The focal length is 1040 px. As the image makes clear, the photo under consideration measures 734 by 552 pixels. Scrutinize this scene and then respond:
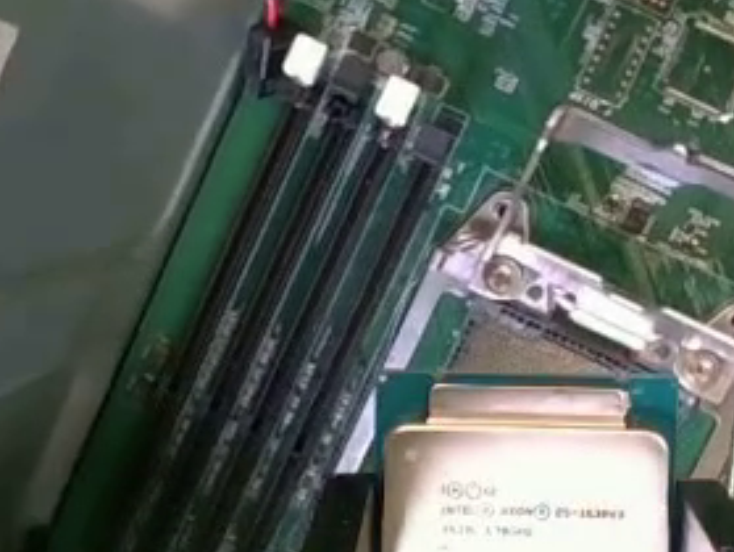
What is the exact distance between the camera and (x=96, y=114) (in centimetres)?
16.7

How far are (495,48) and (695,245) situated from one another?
2.39 inches

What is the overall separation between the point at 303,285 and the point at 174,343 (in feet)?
0.107

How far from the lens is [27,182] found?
156 millimetres

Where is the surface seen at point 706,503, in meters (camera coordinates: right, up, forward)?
(0.045, -0.030, 0.137)

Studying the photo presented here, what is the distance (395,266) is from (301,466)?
0.050 meters

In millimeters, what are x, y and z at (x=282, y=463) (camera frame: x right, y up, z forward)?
(-19, -42, 238)

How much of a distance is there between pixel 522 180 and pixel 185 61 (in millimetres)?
75

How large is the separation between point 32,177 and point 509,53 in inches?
4.24

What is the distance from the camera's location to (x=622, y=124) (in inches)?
8.61

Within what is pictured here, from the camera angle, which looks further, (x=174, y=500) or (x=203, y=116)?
(x=174, y=500)

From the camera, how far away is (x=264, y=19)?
0.216 meters

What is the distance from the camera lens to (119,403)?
24.2 centimetres

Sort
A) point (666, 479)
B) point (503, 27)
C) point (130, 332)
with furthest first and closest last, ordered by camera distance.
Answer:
1. point (130, 332)
2. point (503, 27)
3. point (666, 479)

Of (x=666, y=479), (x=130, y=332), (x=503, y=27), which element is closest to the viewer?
(x=666, y=479)

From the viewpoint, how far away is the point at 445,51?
0.222m

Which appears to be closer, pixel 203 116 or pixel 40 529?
pixel 203 116

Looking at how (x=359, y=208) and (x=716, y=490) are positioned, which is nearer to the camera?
(x=716, y=490)

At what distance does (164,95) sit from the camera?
0.634ft

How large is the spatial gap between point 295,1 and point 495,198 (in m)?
0.062

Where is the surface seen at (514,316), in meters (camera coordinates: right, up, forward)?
(0.032, -0.009, 0.222)

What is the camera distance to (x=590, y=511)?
0.457 feet

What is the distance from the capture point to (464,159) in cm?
22.5
